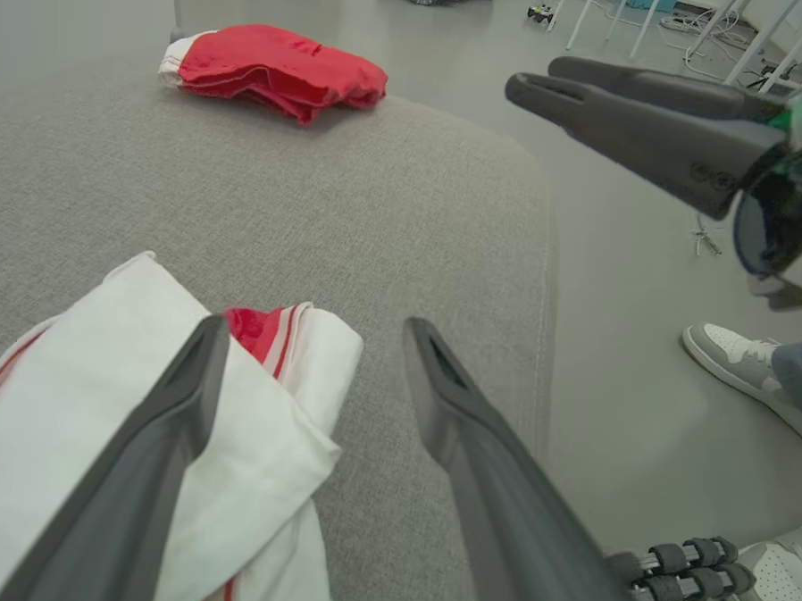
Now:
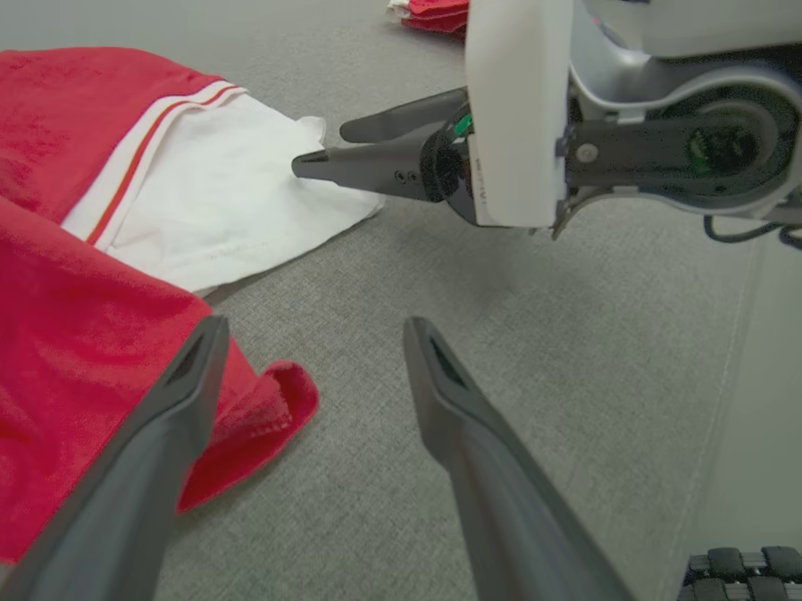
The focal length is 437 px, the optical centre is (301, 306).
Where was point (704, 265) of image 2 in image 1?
[498, 344]
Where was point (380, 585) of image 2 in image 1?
out of view
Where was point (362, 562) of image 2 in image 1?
out of view
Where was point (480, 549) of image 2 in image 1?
on the gripper
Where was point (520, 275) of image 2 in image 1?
hidden
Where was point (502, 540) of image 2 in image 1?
on the gripper
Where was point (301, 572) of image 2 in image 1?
out of view
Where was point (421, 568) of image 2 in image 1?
out of view
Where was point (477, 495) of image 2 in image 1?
on the gripper
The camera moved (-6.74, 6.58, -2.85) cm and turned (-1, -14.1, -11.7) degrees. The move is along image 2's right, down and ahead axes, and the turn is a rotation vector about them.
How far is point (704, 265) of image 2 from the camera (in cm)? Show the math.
In image 1: (498, 344)
Lens distortion: too large to triangulate
Depth ≈ 23.2 cm
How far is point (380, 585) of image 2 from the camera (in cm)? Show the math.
In image 1: out of view, so can't triangulate
Depth ≈ 12.4 cm
